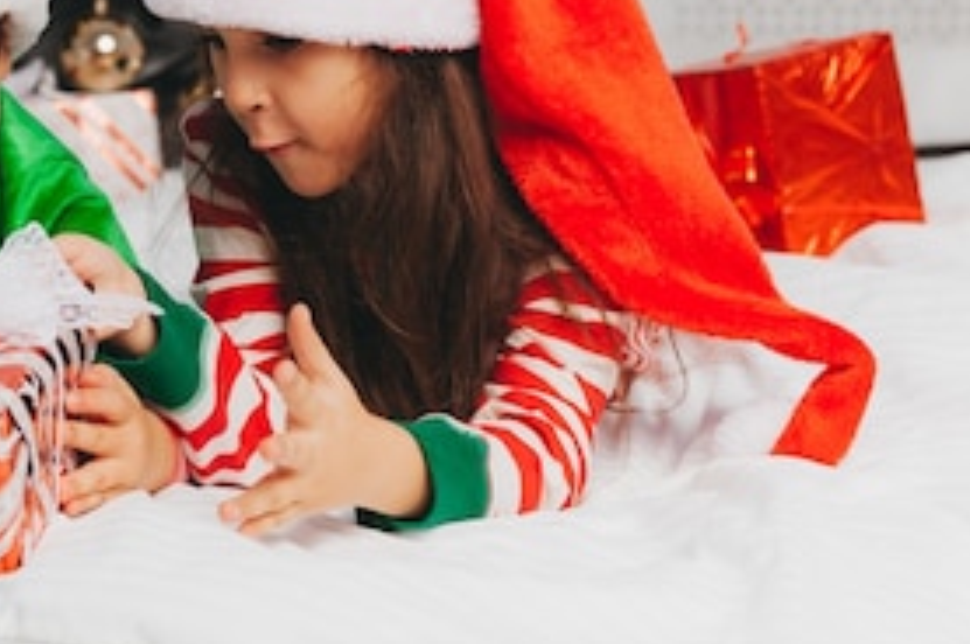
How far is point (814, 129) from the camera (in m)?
2.23
